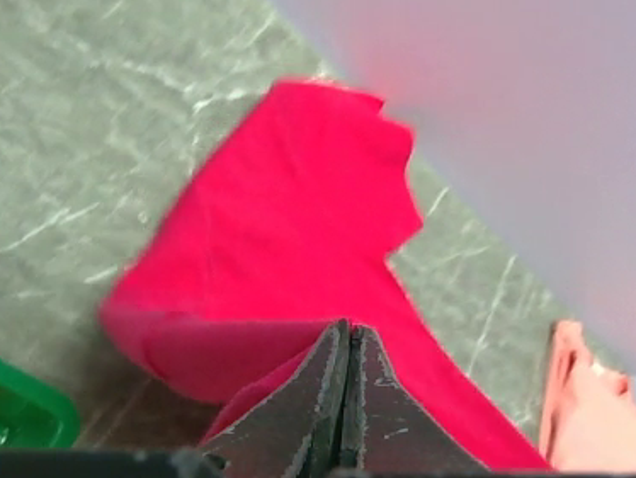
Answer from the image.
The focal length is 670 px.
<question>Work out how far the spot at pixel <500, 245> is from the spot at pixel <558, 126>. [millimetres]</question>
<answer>211</answer>
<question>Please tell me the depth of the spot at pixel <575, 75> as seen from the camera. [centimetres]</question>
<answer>61.9</answer>
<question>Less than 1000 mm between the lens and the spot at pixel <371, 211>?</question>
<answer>yes</answer>
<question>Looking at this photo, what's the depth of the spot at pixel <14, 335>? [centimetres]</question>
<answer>41.8</answer>
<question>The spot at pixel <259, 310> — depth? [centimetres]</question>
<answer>53.8</answer>
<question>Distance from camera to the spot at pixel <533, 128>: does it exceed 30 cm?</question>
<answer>yes</answer>
